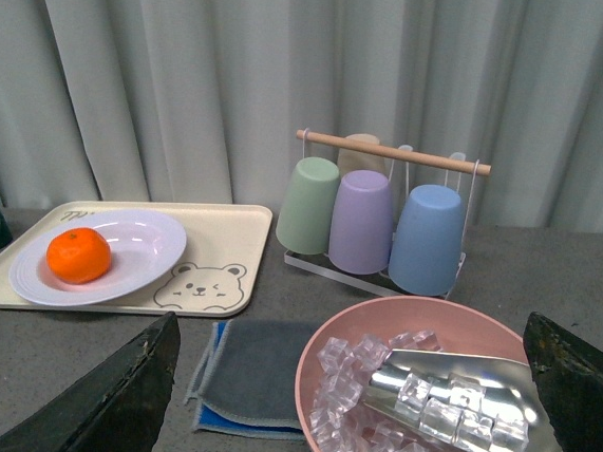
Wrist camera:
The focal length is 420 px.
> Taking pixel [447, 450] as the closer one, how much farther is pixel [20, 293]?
213 mm
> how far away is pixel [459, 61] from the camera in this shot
600 mm
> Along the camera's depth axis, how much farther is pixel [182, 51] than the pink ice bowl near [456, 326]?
207 mm
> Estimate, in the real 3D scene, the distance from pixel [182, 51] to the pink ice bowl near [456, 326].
501 mm
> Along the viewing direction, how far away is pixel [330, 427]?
309 mm
